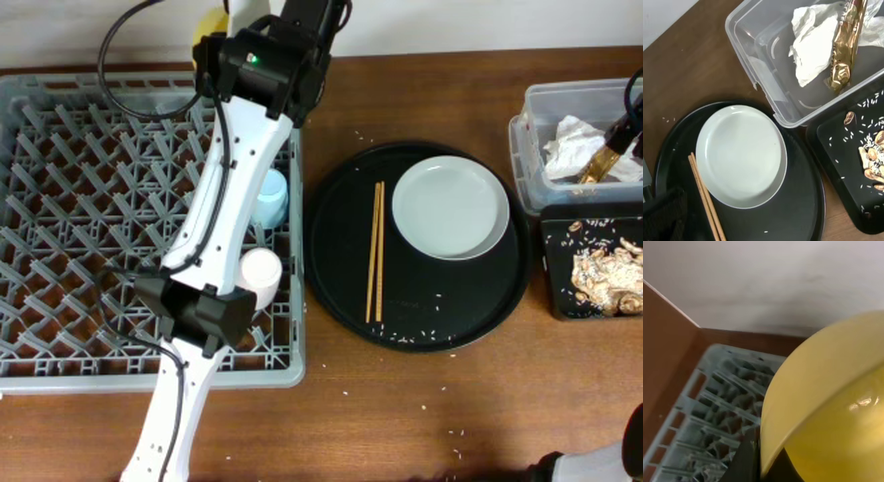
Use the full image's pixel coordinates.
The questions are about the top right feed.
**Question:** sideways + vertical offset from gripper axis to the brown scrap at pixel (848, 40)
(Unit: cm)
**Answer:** right 8.8 cm; up 4.5 cm

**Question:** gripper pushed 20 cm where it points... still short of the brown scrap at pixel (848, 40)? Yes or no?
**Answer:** yes

